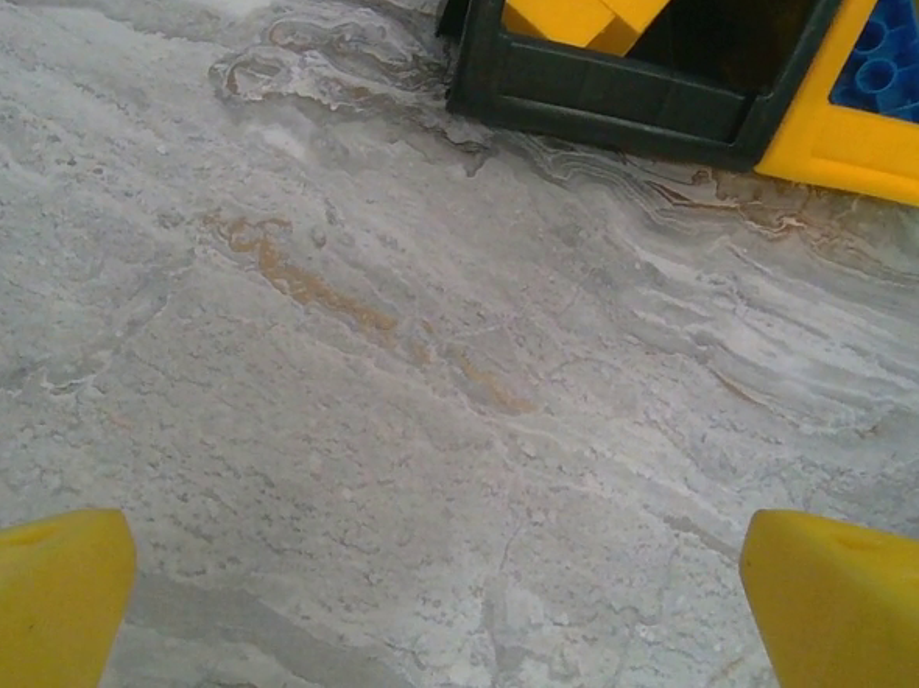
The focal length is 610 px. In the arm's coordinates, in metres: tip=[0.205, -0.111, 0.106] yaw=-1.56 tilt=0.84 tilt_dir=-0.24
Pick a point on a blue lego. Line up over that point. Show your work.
Blue lego: at (879, 80)
Going straight down, the gripper lands at: (351, 543)
Offset right in the picture ≈ 0.220 m
Offset up in the picture ≈ 0.192 m
Picture right, in the arm's axes = (cos(yaw), sin(yaw)) = (cos(-1.56), sin(-1.56)) = (0.011, -1.000)
Picture up, in the arm's axes = (-sin(yaw), cos(yaw)) = (1.000, 0.011)
Move = offset right × picture right + offset up × picture up = 0.220 × (0.011, -1.000) + 0.192 × (1.000, 0.011) = (0.194, -0.218) m
Target = tip + move = (0.205, -0.111) + (0.194, -0.218) = (0.399, -0.329) m
Distance to move = √(0.194² + (-0.218)²) = 0.292 m
Lined up before the move (within 0.02 m)? 0.292 ≥ 0.02, so no
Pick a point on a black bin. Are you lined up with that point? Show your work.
Black bin: at (703, 92)
Going straight down, the gripper lands at: (351, 543)
Offset right in the picture ≈ 0.109 m
Offset up in the picture ≈ 0.146 m
Picture right, in the arm's axes = (cos(yaw), sin(yaw)) = (cos(-1.56), sin(-1.56)) = (0.011, -1.000)
Picture up, in the arm's axes = (-sin(yaw), cos(yaw)) = (1.000, 0.011)
Move = offset right × picture right + offset up × picture up = 0.109 × (0.011, -1.000) + 0.146 × (1.000, 0.011) = (0.147, -0.107) m
Target = tip + move = (0.205, -0.111) + (0.147, -0.107) = (0.352, -0.218) m
Distance to move = √(0.147² + (-0.107)²) = 0.182 m
Lined up (within 0.02 m)? 0.182 ≥ 0.02, so no
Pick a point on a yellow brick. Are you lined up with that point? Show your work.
Yellow brick: at (550, 7)
Going straight down, the gripper lands at: (351, 543)
Offset right in the picture ≈ 0.057 m
Offset up in the picture ≈ 0.180 m
Picture right, in the arm's axes = (cos(yaw), sin(yaw)) = (cos(-1.56), sin(-1.56)) = (0.011, -1.000)
Picture up, in the arm's axes = (-sin(yaw), cos(yaw)) = (1.000, 0.011)
Move = offset right × picture right + offset up × picture up = 0.057 × (0.011, -1.000) + 0.180 × (1.000, 0.011) = (0.181, -0.055) m
Target = tip + move = (0.205, -0.111) + (0.181, -0.055) = (0.386, -0.166) m
Distance to move = √(0.181² + (-0.055)²) = 0.189 m
Lined up (within 0.02 m)? 0.189 ≥ 0.02, so no
